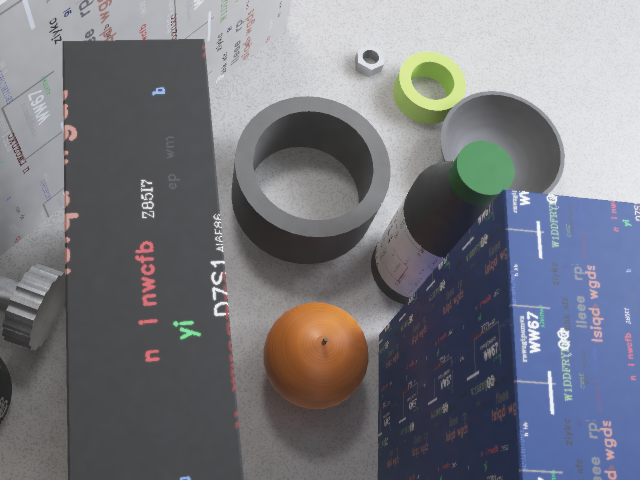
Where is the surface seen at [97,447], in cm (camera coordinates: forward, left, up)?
(26.6, 7.6, -7.1)

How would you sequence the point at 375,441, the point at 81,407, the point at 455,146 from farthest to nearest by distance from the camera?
1. the point at 455,146
2. the point at 375,441
3. the point at 81,407

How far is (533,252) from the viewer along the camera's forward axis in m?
0.29

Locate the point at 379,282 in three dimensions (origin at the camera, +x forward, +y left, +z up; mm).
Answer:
(509, -39, -28)

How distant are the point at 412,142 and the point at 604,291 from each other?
286 millimetres

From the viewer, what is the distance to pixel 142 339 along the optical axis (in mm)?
282

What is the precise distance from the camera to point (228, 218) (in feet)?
1.69

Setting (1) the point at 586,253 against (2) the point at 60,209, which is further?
(2) the point at 60,209

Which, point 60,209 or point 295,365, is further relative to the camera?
point 60,209

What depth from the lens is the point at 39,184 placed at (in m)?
0.46

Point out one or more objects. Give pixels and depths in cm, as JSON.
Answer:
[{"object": "nut", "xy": [372, 55], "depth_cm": 57.7}]

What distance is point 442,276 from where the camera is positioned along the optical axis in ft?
1.22

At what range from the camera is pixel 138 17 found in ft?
1.35

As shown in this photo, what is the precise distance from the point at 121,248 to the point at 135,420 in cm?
6.5

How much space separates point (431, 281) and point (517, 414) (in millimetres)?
128

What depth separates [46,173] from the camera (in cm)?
45.4

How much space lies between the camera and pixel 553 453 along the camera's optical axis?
0.26 metres

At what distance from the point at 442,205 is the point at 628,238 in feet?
0.40
